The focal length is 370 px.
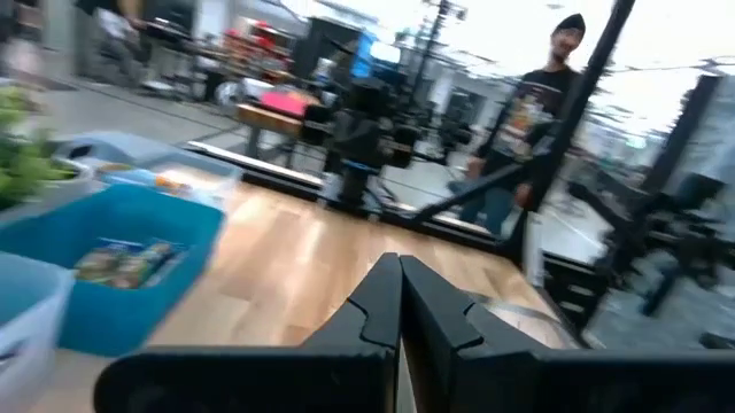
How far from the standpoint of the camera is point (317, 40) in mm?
3546

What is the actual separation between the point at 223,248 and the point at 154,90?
4499mm

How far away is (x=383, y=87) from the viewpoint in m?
0.576

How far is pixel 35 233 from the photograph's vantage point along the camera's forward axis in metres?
0.321

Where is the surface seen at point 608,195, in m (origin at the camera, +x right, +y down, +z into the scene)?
(0.580, -0.037, 0.901)

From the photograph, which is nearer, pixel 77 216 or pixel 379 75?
pixel 77 216

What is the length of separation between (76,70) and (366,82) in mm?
4705

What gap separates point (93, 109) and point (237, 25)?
1621mm

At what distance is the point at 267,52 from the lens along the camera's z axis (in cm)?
372.7

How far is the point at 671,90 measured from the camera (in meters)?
2.446

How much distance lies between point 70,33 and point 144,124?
1.670 metres

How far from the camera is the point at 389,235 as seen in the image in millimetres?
734

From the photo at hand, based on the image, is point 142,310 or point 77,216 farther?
point 77,216

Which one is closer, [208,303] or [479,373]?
[479,373]

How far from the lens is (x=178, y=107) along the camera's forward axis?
155.35 inches

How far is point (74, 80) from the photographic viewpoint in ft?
12.313

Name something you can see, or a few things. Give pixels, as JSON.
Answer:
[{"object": "person", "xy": [551, 103]}]

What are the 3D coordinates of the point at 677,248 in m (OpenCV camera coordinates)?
(0.587, 0.072, 0.704)
